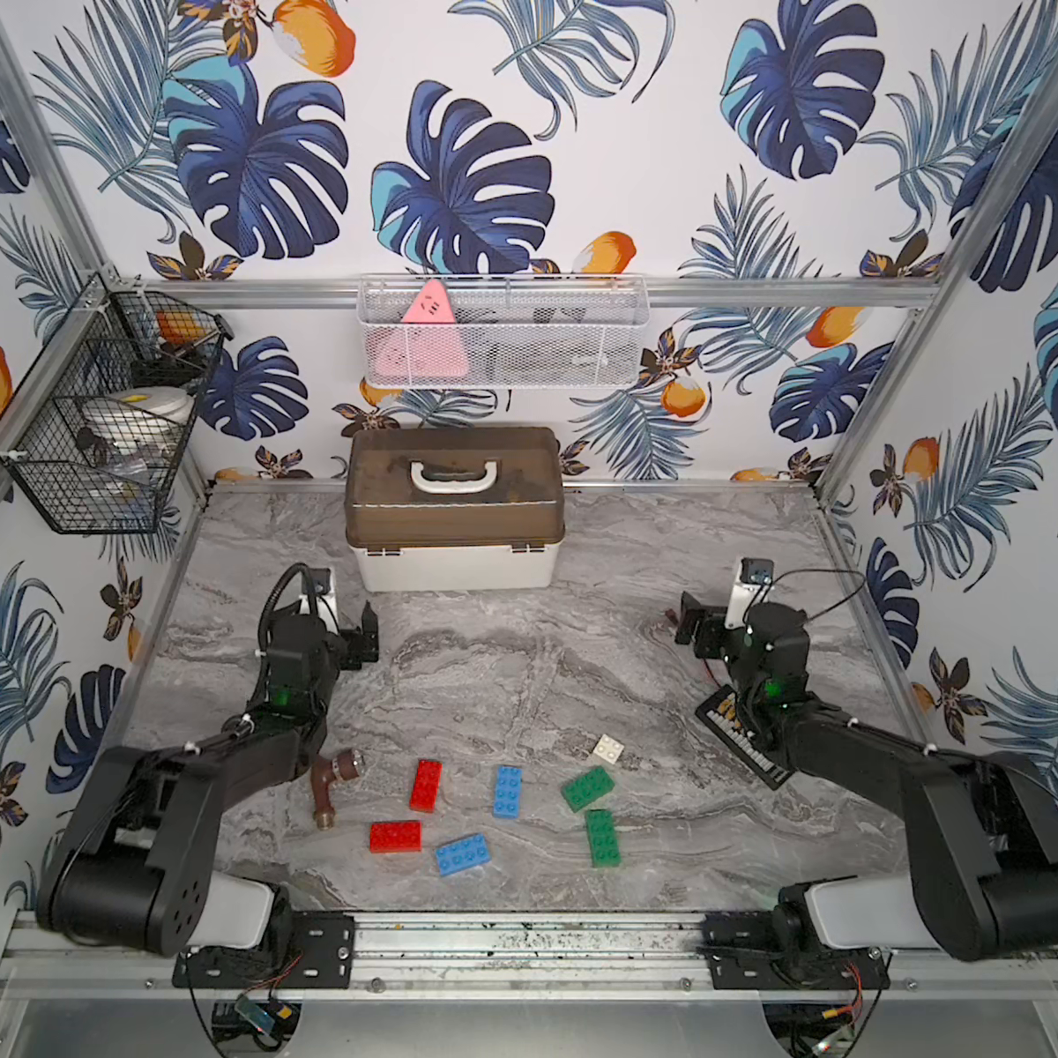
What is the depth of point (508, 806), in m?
0.85
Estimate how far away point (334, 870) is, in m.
0.82
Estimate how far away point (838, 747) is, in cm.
59.4
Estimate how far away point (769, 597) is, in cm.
108.4
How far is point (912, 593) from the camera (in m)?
1.03
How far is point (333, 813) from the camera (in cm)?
85.6
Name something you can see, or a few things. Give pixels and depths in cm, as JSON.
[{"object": "red lego brick flat", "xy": [383, 834], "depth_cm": 83.2}, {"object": "red lego brick upright", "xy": [428, 772], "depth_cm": 88.1}, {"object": "small white lego brick", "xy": [607, 748], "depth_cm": 90.3}, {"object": "brown lidded storage box", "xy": [455, 516], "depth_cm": 95.5}]
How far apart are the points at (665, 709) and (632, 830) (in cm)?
18.4
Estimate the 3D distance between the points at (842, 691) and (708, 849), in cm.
33.2
